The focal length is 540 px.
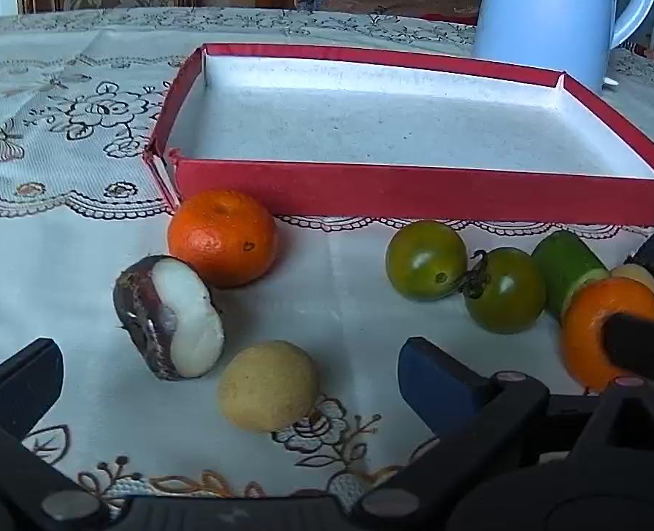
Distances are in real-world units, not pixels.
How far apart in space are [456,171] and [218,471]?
0.580 feet

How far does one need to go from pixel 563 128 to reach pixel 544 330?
0.255 meters

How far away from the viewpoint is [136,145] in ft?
1.038

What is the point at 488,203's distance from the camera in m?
0.276

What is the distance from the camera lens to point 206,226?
8.21 inches

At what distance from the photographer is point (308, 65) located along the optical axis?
15.88 inches

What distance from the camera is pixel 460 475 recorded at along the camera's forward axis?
0.236 ft

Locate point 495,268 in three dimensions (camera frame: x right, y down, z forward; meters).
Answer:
(0.066, 0.002, 0.206)

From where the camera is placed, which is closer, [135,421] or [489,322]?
[135,421]

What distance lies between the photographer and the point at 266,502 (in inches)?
2.48

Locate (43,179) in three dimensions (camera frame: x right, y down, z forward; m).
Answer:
(-0.156, -0.046, 0.272)

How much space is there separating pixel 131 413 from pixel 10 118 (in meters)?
0.268

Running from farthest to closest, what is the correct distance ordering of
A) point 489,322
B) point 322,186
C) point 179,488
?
point 322,186
point 489,322
point 179,488

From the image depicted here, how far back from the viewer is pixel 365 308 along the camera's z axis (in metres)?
0.223

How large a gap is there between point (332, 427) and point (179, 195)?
13.5cm

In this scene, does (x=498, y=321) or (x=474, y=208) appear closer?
(x=498, y=321)

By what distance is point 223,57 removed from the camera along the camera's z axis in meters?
0.389

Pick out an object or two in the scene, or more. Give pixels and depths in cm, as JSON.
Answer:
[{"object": "tan round fruit", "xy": [269, 384], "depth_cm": 15.9}, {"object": "mandarin", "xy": [222, 238], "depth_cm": 20.8}, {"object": "red tray", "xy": [421, 189], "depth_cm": 26.4}]
